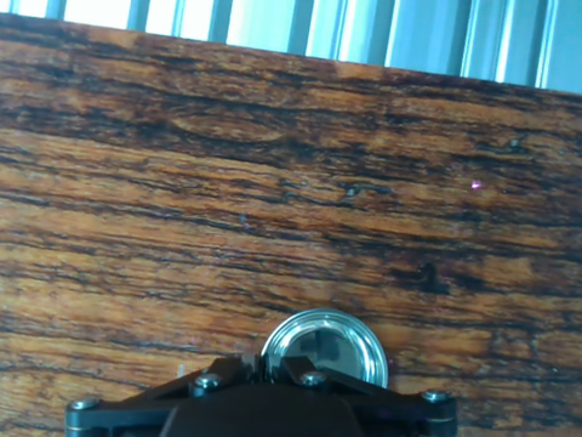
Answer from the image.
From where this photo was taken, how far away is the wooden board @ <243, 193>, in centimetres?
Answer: 27.2 centimetres
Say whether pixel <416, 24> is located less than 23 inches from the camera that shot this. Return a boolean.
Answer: true
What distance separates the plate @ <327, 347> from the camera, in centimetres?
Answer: 24.8 centimetres
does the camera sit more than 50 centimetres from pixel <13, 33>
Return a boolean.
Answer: false
